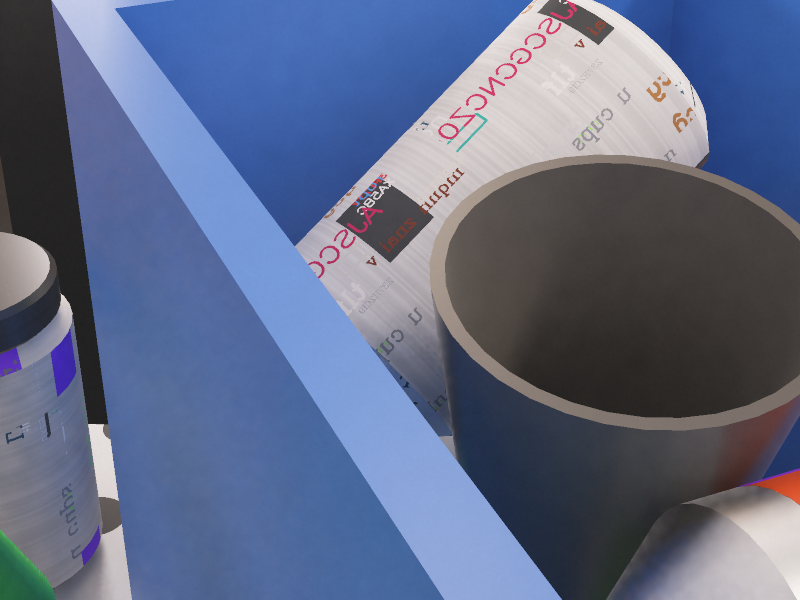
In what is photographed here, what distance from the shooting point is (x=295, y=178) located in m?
0.422

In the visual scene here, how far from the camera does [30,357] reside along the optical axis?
0.458 m

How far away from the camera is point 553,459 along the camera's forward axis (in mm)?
267

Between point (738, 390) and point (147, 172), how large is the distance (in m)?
0.136

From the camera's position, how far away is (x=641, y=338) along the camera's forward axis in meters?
0.331

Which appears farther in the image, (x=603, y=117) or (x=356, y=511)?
(x=603, y=117)

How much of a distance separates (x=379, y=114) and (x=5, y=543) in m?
0.173

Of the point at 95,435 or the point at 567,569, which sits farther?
the point at 95,435

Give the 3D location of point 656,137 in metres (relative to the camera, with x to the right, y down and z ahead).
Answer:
(0.062, -0.039, 0.347)

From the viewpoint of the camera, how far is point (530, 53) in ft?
1.149

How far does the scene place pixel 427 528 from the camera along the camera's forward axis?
0.643 feet

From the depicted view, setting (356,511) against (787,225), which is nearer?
(356,511)

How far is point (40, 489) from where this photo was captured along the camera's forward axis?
18.87 inches

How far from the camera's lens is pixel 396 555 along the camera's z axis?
0.653 ft

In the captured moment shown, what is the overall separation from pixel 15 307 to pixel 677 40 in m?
0.222

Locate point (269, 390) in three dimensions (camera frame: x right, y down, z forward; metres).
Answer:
(-0.022, 0.016, 0.248)

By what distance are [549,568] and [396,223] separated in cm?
9.1
